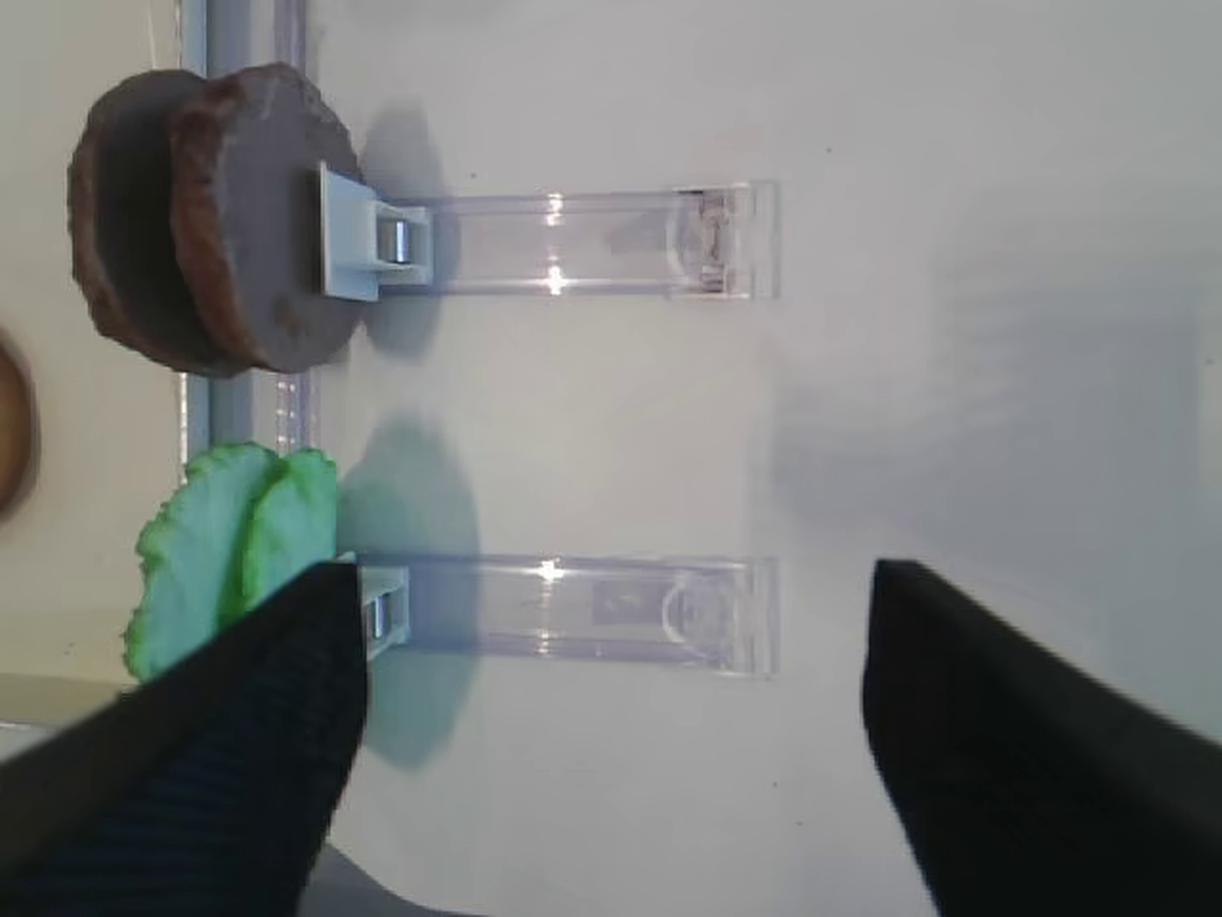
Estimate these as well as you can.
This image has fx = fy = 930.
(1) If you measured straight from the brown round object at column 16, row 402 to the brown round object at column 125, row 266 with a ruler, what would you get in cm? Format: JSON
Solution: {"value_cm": 13.8}
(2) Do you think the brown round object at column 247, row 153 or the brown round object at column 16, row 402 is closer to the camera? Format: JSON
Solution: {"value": "brown round object at column 247, row 153"}
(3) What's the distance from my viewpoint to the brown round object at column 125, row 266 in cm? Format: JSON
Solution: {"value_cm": 25.5}
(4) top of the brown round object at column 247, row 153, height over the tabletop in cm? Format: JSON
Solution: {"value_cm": 9.6}
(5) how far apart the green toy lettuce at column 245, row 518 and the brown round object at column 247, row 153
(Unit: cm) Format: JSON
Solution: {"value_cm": 9.8}
